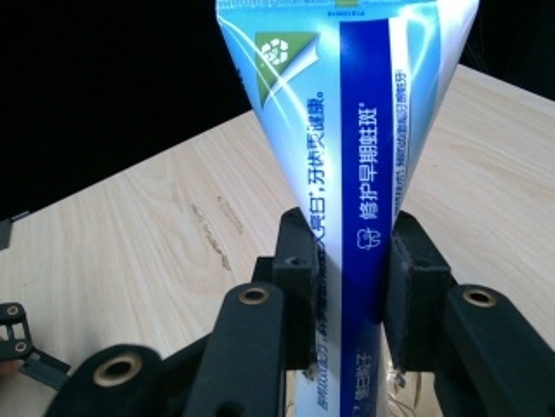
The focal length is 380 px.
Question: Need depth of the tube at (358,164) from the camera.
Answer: 8.0 cm

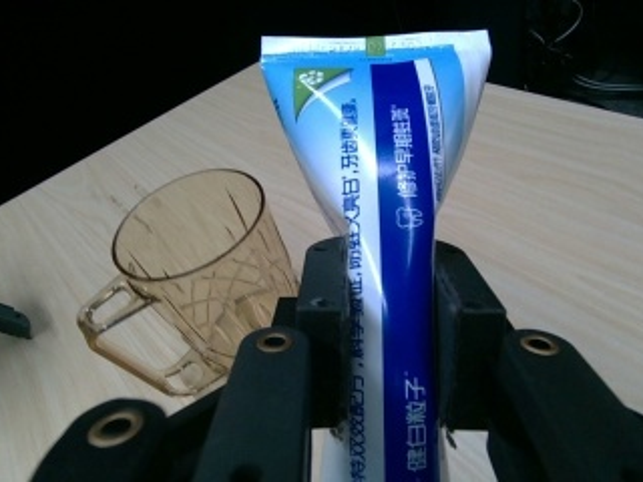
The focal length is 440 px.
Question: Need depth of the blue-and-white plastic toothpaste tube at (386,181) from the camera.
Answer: 8.8 cm

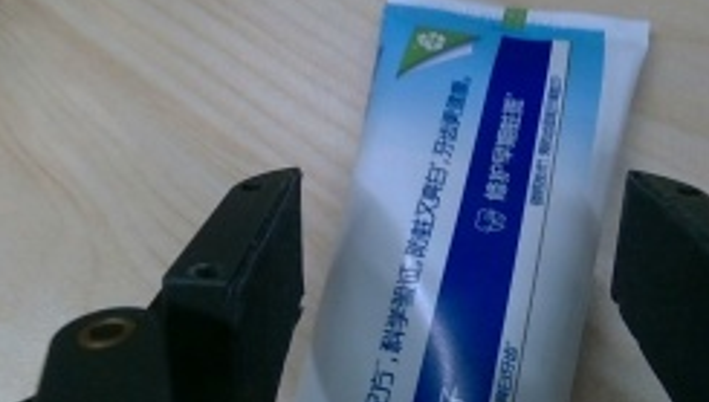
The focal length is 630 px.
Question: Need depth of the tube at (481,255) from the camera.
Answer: 11.7 cm

